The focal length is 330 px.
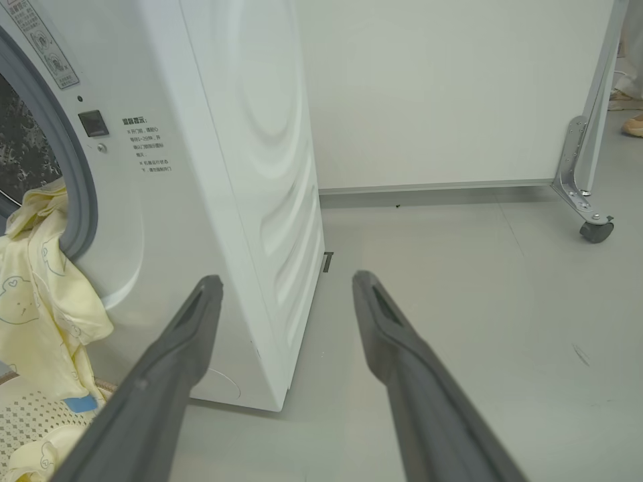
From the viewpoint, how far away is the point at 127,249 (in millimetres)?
360

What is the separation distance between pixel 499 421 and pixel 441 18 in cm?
79.0

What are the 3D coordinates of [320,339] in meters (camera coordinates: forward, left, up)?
(0.639, 0.002, -0.191)

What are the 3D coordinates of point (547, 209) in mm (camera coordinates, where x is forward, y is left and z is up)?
(918, -599, 83)

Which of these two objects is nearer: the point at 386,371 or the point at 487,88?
the point at 386,371

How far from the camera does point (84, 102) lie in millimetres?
261

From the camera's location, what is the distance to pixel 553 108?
32.79 inches

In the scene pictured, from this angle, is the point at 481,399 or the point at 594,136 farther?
the point at 594,136

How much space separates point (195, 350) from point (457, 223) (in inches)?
36.41

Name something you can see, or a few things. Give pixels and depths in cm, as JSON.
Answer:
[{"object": "castor", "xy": [594, 230], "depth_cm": 78.9}]

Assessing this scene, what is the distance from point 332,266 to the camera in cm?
82.0

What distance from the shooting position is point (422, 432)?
0.064 m

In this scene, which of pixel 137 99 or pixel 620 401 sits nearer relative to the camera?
pixel 137 99

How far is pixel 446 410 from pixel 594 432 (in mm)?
599

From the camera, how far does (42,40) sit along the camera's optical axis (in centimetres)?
23.4

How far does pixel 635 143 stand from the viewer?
3.785ft

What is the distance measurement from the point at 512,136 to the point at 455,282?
42.7 cm

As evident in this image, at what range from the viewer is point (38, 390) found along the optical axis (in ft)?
1.587
